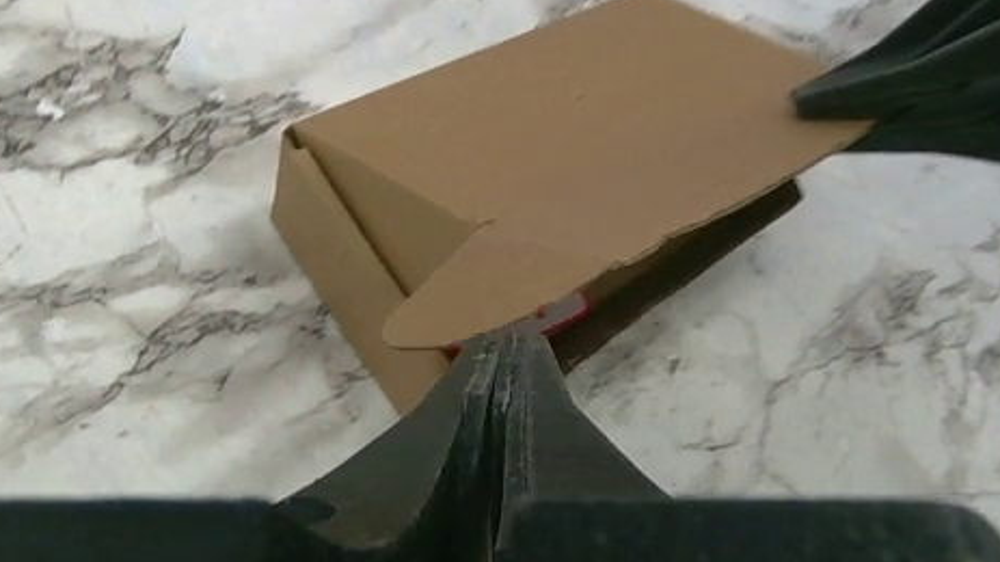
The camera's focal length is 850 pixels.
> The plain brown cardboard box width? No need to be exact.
~113 mm.
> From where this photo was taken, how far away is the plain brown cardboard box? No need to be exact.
~229 mm.
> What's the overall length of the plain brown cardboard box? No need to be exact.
~165 mm.
